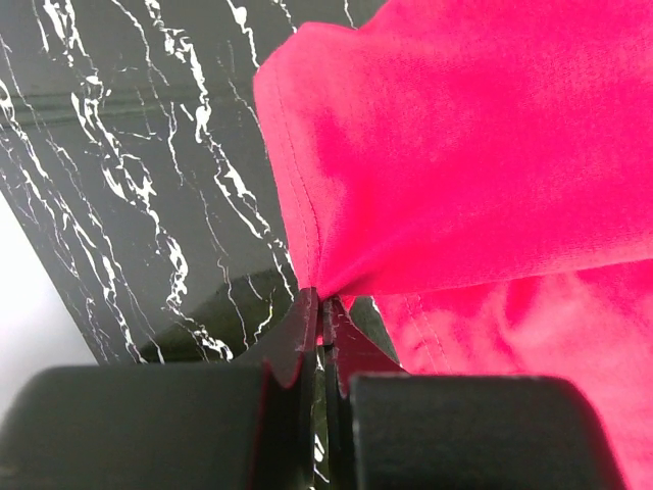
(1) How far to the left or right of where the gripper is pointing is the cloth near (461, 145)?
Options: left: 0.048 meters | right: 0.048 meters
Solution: right: 0.048 meters
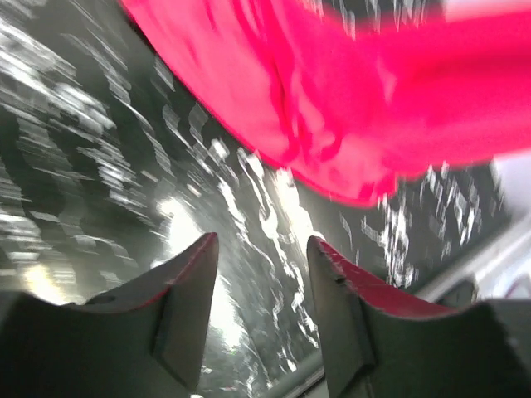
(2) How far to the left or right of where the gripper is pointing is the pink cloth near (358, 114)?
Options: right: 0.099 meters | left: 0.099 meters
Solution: right: 0.099 meters
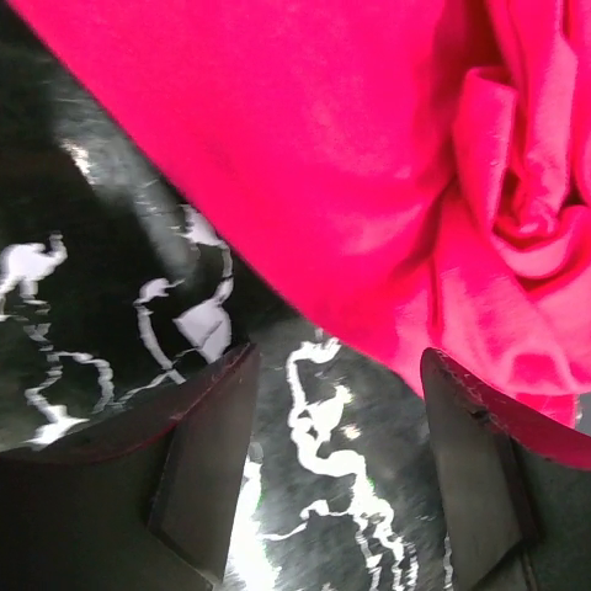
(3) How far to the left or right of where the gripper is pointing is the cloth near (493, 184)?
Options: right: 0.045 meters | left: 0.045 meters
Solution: right: 0.045 meters
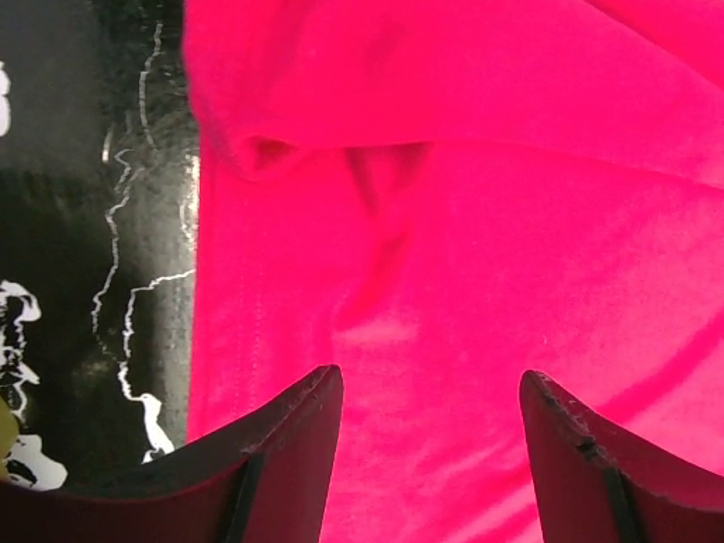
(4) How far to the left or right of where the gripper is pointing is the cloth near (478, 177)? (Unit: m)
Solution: right: 0.017 meters
